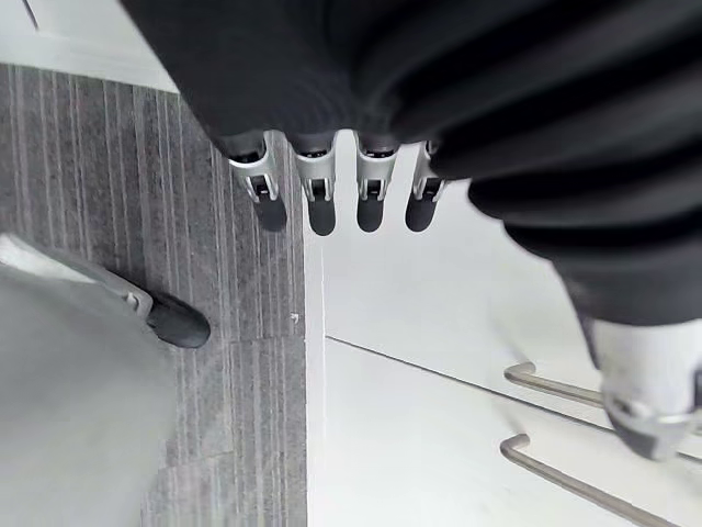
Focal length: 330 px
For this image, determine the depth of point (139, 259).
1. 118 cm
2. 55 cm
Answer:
2. 55 cm
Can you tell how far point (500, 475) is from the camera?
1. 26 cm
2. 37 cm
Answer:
1. 26 cm
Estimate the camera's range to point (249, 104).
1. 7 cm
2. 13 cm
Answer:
1. 7 cm
